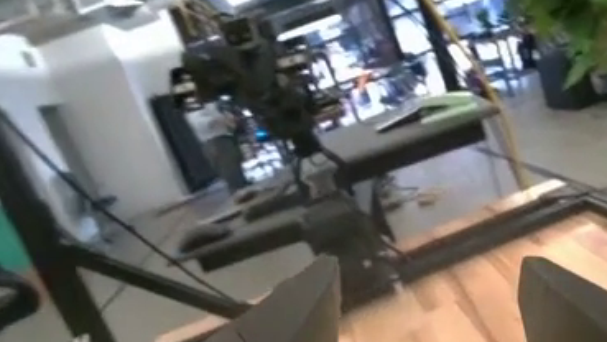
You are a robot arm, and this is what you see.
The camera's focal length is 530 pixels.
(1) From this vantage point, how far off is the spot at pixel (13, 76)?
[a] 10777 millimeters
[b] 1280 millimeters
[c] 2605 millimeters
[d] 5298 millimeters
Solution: d
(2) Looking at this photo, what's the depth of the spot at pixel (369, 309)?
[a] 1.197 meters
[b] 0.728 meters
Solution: b
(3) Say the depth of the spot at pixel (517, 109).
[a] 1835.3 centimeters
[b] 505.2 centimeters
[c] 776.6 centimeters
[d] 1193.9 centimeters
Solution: b
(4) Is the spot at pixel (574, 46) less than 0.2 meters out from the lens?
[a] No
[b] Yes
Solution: a
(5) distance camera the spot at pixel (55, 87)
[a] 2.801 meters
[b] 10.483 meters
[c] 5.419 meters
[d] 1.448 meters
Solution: c
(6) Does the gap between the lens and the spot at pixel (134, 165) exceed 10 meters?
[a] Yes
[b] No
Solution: b
